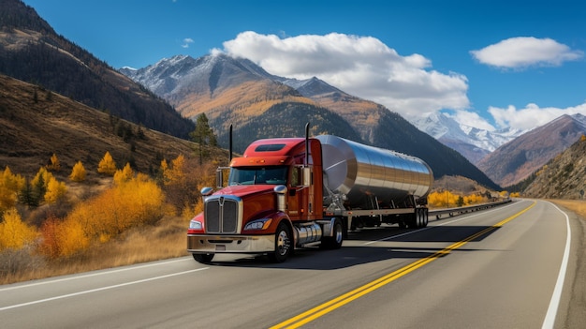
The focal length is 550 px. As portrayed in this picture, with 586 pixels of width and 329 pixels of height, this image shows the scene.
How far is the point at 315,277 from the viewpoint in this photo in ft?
38.7

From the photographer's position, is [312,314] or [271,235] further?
[271,235]

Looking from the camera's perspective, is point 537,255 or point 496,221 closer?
point 537,255

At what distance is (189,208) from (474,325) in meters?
42.4

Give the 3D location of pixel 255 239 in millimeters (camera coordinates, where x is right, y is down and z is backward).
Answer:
(-955, 1887, -13906)

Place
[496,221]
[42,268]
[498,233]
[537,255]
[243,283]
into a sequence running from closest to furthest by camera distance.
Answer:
1. [243,283]
2. [42,268]
3. [537,255]
4. [498,233]
5. [496,221]

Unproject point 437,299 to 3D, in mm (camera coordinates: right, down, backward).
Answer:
(2452, 2286, -9359)

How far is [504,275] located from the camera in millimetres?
12289

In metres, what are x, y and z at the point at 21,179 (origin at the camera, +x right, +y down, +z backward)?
(-38.83, 2.14, -78.81)

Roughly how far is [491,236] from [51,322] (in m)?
20.3

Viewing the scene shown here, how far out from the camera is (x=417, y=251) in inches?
694

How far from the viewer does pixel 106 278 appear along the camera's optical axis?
471 inches

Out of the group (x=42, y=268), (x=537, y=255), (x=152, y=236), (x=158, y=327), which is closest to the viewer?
(x=158, y=327)

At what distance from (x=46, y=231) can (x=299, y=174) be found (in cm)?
1615

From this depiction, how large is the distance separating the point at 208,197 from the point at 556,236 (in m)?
16.7

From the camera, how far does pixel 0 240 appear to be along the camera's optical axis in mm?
34594

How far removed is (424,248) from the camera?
18594mm

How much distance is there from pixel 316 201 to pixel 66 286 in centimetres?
873

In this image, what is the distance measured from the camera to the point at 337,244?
18906 mm

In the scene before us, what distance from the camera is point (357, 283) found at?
36.1 ft

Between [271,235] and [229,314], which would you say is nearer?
[229,314]

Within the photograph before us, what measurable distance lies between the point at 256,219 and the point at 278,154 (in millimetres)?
2774

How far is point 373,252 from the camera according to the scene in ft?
56.7
